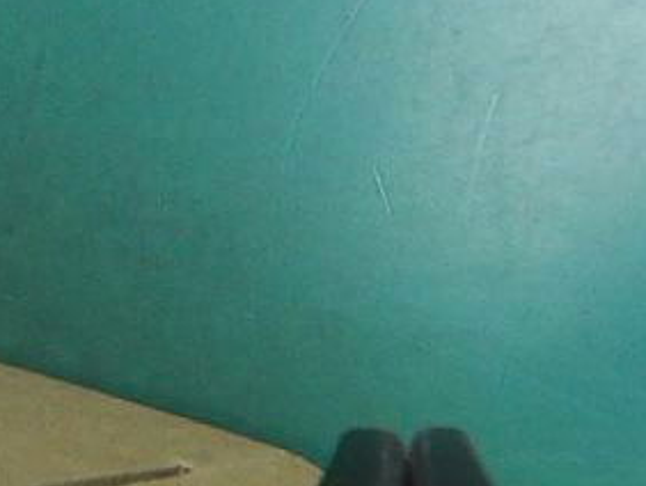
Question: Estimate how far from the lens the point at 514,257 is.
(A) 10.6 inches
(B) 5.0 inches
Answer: A

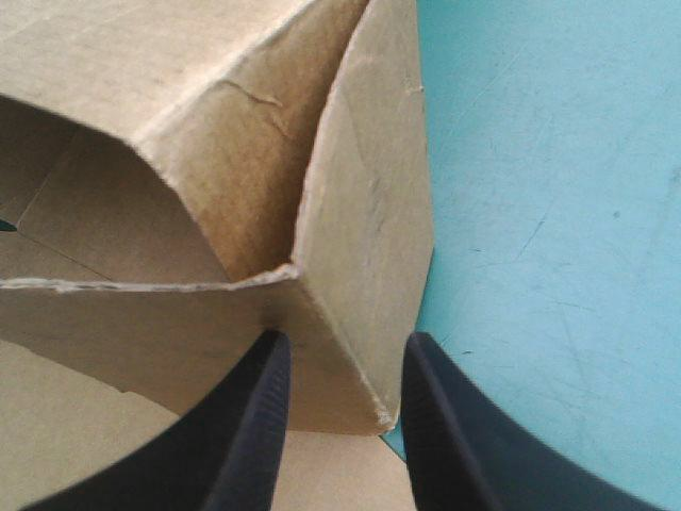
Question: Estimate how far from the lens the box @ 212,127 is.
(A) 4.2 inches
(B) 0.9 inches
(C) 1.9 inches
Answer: A

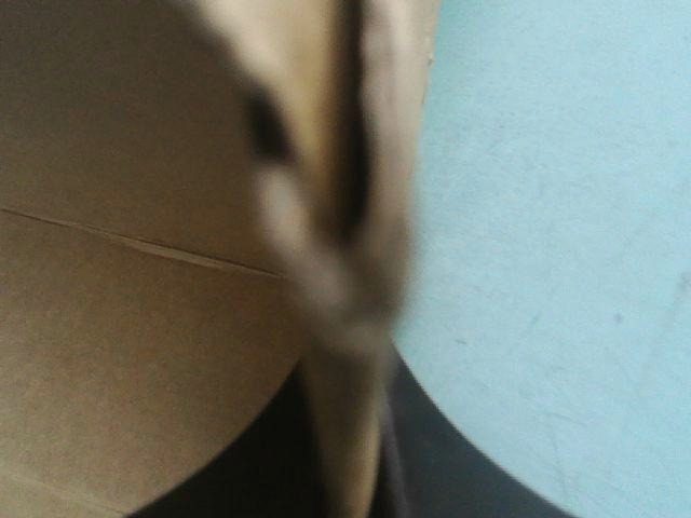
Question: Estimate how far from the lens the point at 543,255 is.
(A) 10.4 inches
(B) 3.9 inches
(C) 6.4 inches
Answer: A

